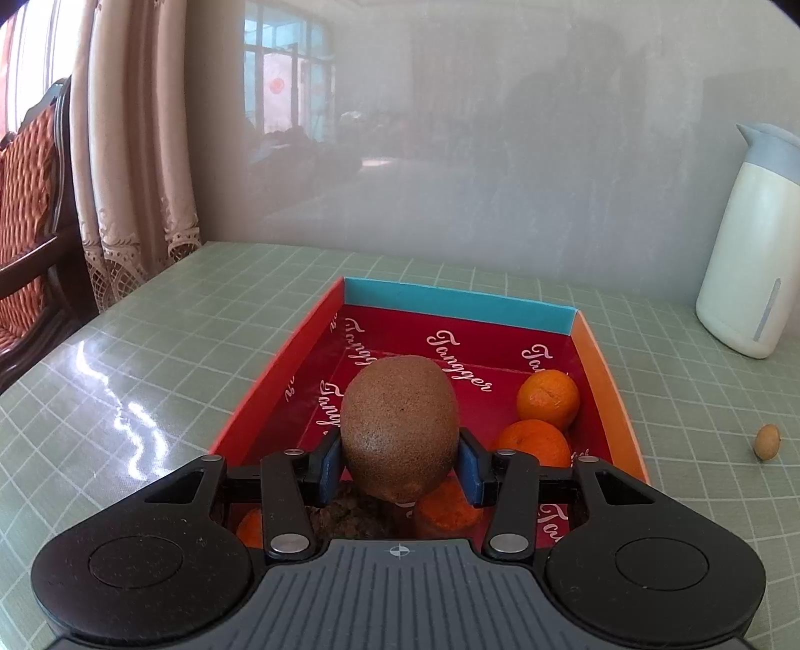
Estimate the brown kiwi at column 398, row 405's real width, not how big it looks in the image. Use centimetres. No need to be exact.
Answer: Approximately 4 cm.
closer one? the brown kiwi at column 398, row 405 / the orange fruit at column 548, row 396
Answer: The brown kiwi.
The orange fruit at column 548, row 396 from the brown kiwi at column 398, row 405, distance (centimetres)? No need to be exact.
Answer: Approximately 11 cm.
